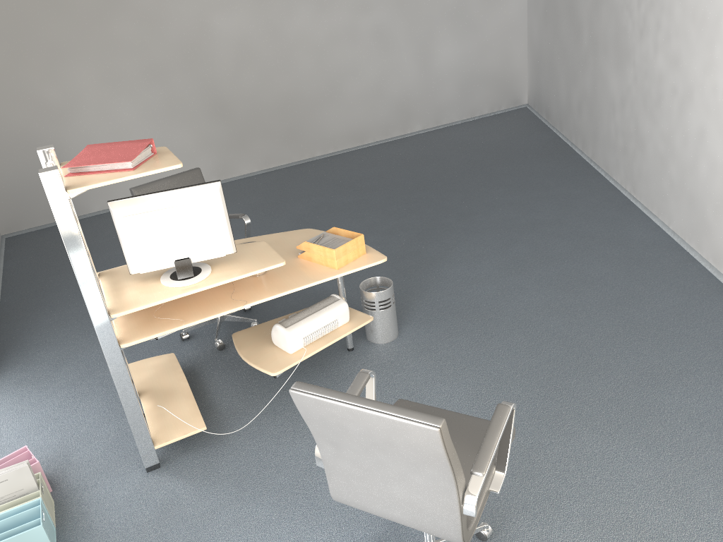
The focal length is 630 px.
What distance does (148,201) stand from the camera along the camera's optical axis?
9.47 feet

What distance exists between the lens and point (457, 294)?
4371 millimetres

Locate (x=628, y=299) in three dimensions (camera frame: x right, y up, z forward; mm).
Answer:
(1723, -185, 4047)

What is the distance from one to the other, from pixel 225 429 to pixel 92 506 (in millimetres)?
724

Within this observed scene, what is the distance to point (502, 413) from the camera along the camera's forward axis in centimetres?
204

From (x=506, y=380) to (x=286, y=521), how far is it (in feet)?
4.67

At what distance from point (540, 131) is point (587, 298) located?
422cm

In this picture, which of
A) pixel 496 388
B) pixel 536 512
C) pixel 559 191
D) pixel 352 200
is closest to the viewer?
pixel 536 512

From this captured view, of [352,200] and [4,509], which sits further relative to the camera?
[352,200]

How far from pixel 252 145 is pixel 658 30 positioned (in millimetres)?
4510

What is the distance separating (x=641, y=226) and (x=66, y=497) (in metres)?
4.40

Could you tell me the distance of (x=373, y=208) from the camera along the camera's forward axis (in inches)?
240

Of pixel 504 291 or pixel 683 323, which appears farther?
pixel 504 291

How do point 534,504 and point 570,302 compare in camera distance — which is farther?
point 570,302

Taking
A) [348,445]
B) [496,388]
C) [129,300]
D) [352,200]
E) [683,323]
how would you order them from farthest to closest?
1. [352,200]
2. [683,323]
3. [496,388]
4. [129,300]
5. [348,445]

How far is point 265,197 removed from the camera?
22.3 ft

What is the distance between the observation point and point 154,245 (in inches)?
116

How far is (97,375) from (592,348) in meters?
3.05

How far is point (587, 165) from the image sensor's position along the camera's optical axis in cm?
646

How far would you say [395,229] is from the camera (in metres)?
5.55

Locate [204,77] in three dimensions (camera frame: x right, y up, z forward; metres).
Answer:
(-1.75, 2.15, 6.97)

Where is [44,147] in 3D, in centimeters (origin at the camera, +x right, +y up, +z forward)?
(-146, 57, 288)

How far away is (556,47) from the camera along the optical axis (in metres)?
7.35
